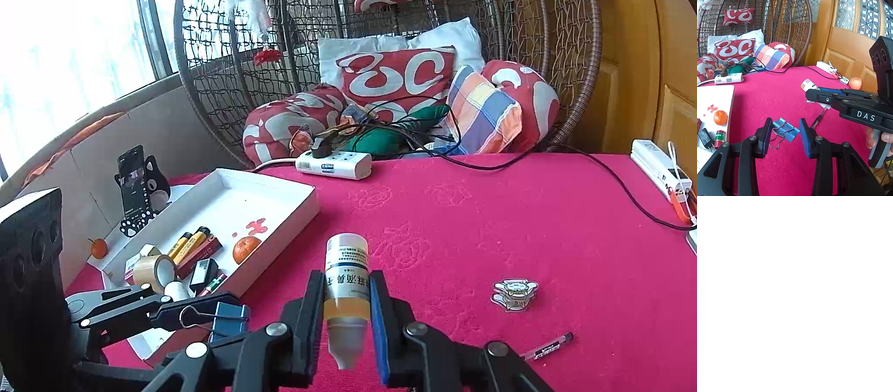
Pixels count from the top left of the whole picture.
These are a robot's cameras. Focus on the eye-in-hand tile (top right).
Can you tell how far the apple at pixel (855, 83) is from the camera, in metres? 0.452 metres
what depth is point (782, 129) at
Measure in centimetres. 10.6 centimetres
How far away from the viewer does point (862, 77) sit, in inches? 19.2 inches
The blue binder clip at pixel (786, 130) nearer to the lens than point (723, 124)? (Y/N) Y
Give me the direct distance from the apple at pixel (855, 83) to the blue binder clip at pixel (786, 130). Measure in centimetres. 51.6 centimetres
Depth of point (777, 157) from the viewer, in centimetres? 15.9 centimetres
